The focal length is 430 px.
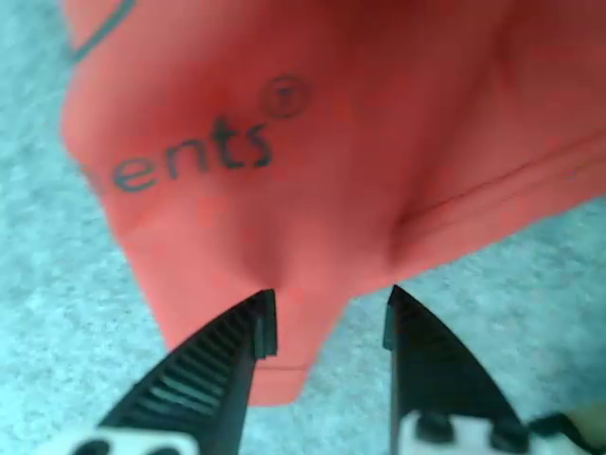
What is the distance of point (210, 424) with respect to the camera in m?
0.083

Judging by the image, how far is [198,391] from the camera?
90 millimetres

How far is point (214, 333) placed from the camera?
0.108 meters

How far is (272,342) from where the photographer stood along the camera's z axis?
0.406 feet

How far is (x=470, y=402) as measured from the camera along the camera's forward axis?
0.273ft

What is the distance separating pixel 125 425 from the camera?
0.081 metres

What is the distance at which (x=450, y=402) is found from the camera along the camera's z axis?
83mm
